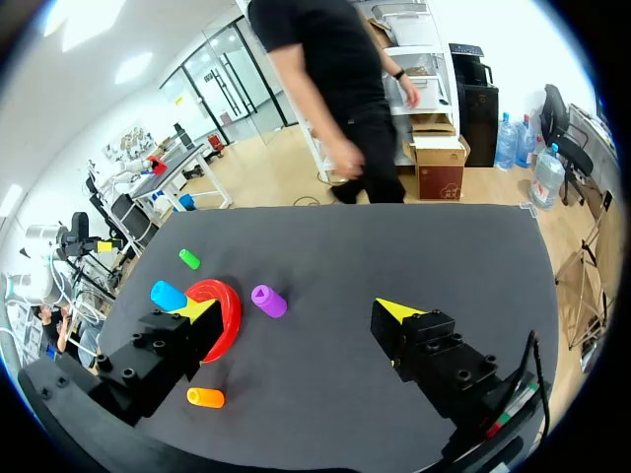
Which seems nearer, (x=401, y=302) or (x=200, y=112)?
(x=401, y=302)

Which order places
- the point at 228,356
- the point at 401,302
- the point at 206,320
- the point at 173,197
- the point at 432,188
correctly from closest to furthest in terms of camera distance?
1. the point at 206,320
2. the point at 401,302
3. the point at 228,356
4. the point at 432,188
5. the point at 173,197

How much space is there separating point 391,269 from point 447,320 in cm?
23.7

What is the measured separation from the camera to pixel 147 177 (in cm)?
211.1

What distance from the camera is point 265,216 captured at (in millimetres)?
488

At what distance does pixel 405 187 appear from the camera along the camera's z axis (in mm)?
1410

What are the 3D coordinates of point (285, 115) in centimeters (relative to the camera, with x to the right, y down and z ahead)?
(-35.5, -220.1, 357.1)

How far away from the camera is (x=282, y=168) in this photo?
231.3 centimetres

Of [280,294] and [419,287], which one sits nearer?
[419,287]

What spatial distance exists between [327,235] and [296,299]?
0.13 metres

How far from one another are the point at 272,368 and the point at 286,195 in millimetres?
1745

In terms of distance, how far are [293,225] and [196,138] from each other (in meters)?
5.64

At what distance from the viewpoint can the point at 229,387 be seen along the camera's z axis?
0.786ft

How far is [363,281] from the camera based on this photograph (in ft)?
0.96

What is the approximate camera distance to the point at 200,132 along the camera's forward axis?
14.827 feet

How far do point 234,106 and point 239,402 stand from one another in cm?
509.2

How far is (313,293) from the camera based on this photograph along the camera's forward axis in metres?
0.31

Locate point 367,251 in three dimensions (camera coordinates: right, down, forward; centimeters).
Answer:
(10.2, 3.5, 32.5)

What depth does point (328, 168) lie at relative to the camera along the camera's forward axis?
1714 millimetres

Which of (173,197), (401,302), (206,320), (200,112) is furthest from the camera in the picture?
(200,112)

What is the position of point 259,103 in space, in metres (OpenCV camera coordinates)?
(-1.023, -2.937, 4.132)

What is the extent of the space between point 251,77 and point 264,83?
0.37m

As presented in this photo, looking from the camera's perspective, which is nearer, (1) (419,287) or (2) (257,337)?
(1) (419,287)
